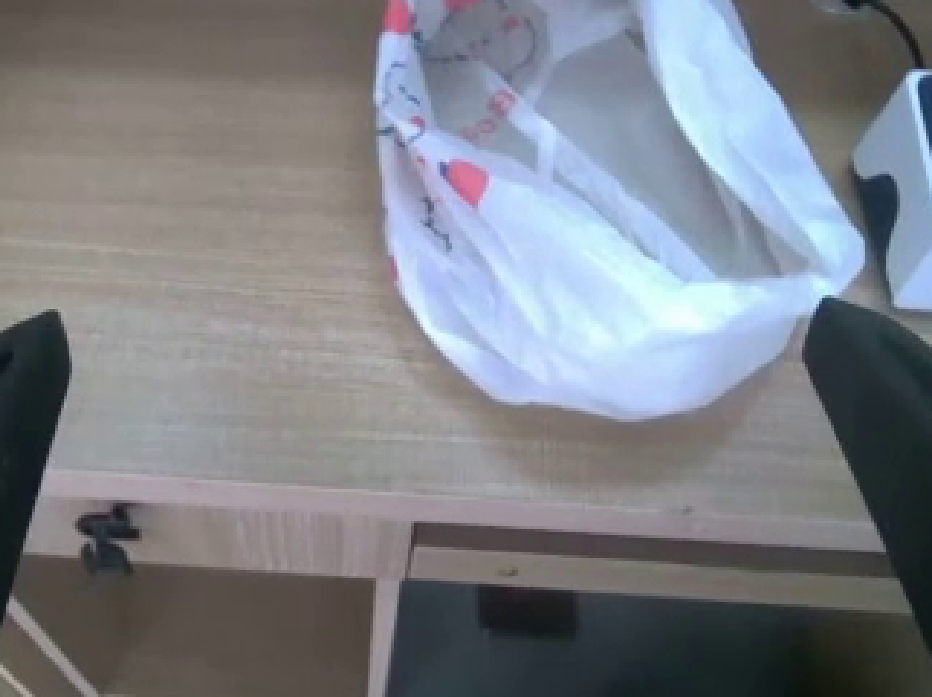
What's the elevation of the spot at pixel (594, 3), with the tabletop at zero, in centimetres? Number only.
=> 2.0
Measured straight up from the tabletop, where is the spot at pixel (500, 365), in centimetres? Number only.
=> 3.1
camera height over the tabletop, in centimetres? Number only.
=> 38.6
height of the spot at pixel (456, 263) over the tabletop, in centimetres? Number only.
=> 4.5
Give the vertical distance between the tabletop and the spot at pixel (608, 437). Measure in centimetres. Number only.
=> 0.0
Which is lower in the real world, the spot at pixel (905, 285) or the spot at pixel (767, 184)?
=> spot at pixel (905, 285)
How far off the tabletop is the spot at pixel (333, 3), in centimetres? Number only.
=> 0.0
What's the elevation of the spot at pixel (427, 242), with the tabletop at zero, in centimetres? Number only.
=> 4.1
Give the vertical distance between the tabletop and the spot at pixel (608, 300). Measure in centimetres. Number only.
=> 8.4
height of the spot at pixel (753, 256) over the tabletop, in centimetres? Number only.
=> 2.0
